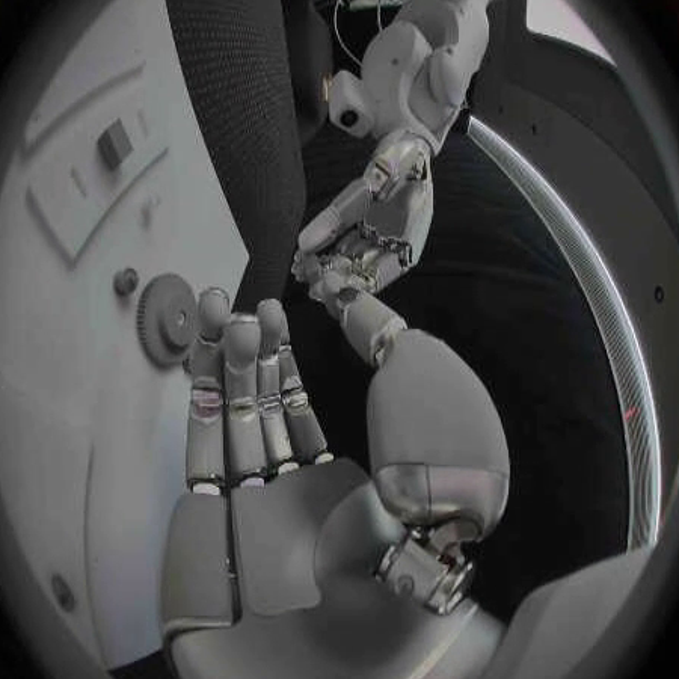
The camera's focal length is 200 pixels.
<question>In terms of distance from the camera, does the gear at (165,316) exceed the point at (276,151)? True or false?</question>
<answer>false</answer>
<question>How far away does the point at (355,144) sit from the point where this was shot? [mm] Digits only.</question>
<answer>1423</answer>
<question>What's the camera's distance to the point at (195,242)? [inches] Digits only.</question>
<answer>6.4</answer>
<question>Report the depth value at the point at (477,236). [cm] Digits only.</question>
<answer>92.9</answer>
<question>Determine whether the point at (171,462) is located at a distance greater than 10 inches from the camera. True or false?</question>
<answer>false</answer>
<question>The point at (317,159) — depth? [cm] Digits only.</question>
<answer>134.4</answer>
